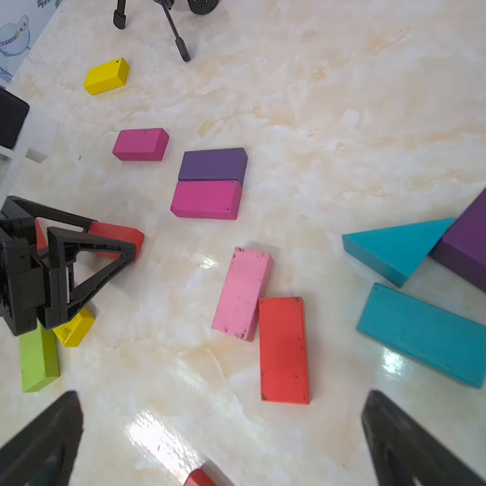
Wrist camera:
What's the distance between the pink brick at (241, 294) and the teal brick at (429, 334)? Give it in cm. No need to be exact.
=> ~11 centimeters
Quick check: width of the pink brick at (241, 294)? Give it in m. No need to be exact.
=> ~0.03 meters
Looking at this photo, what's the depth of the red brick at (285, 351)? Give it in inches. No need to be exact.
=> ~7 inches
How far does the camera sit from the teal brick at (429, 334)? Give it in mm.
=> ~159 millimeters
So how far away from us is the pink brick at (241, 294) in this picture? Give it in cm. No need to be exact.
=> ~21 centimeters
